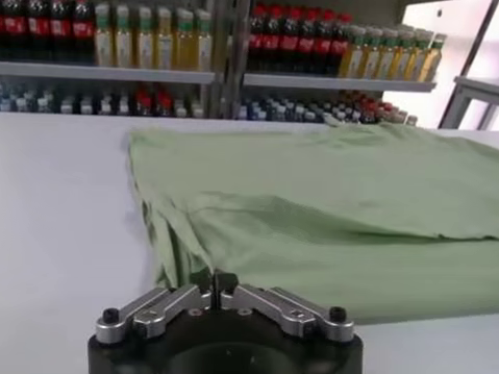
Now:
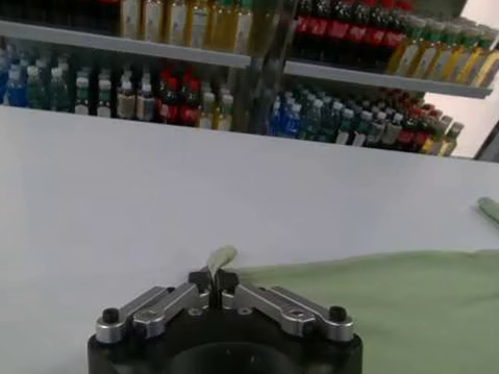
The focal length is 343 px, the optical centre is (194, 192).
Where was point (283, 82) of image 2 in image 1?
[249, 94]
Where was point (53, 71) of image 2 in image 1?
[40, 101]
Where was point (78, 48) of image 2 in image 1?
[61, 80]
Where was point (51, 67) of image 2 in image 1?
[37, 98]
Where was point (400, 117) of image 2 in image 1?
[358, 115]
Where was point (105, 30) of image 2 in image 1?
[83, 62]
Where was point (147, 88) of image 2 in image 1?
[125, 108]
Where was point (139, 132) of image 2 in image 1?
[99, 122]
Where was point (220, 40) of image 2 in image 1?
[185, 61]
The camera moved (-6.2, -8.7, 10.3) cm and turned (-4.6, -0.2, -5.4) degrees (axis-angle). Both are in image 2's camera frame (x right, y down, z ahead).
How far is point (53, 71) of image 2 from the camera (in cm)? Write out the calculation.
Match in image 1: (40, 101)
Lens distortion: small
Without the rotation = (40, 101) rotated by (4.6, 0.2, 5.4) degrees = (48, 56)
Disparity in y = 56 - 71 = -15 px
Pixels from centre = 56 - 192 = -136 px
Depth = (focal length * move down - pixels from centre * move ahead) / disparity = (343 * (-8.7) - (-136) * 10.3) / (-15) = (-2984.1 - (-1400.8)) / (-15) = -1583.3 / (-15) = 105.6 cm
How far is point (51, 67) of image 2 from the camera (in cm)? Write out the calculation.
Match in image 1: (37, 98)
Lens distortion: small
Without the rotation = (37, 98) rotated by (4.6, 0.2, 5.4) degrees = (45, 53)
Disparity in y = 53 - 67 = -14 px
Pixels from centre = 53 - 192 = -139 px
Depth = (focal length * move down - pixels from centre * move ahead) / disparity = (343 * (-8.7) - (-139) * 10.3) / (-14) = (-2984.1 - (-1431.7)) / (-14) = -1552.4 / (-14) = 110.9 cm
